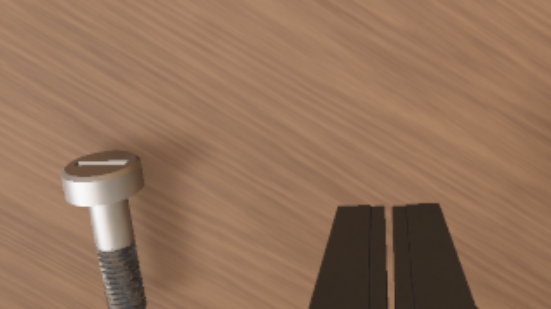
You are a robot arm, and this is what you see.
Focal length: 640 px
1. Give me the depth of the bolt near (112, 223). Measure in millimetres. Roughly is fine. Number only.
139
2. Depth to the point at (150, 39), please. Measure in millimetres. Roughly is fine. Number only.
134
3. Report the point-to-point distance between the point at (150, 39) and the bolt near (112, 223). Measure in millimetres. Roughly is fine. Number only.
38
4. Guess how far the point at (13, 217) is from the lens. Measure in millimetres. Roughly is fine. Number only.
157
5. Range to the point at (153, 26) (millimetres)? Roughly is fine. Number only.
133
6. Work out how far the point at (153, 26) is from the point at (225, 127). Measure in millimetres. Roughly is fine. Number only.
25
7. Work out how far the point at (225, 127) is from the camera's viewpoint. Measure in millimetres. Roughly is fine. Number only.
139
